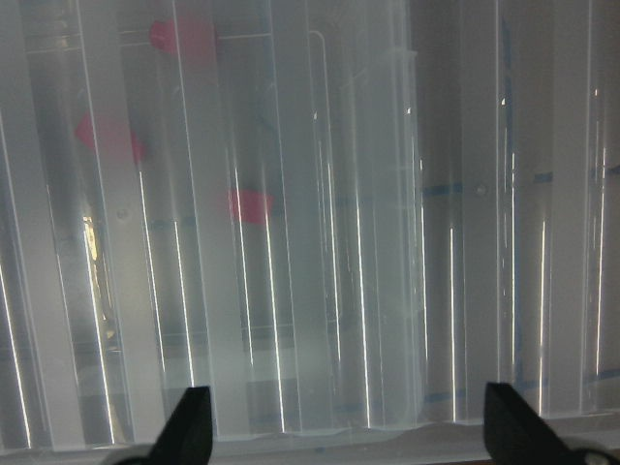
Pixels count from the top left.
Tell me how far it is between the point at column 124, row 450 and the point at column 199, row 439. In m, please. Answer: 0.285 m.
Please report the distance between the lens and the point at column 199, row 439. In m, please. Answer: 0.130 m.
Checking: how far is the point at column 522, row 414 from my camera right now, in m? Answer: 0.123 m.
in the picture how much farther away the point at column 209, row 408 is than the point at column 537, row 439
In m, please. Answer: 0.035 m.
